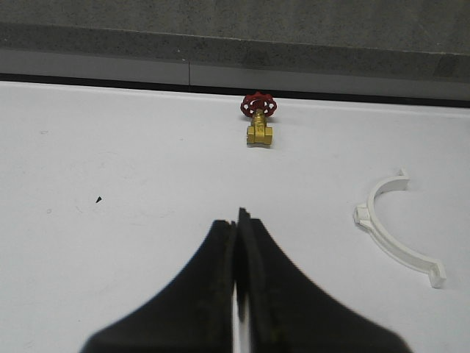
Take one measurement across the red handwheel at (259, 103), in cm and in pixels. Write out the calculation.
Real size ≈ 5.0 cm
Opposite edges: (241, 105), (275, 103)
Size in pixels = √((275 − 241)² + (105 − 103)²) = 34 px
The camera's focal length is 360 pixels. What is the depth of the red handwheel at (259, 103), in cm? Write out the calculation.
Depth = focal length × real size / size in pixels = 360 × 5.0 / 34 = 52.9 cm
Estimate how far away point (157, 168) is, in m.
0.452
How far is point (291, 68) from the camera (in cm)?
54.7
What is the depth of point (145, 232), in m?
0.384
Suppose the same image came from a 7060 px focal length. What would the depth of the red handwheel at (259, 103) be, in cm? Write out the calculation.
Depth = focal length × real size / size in pixels = 7060 × 5.0 / 34 = 1038.2 cm
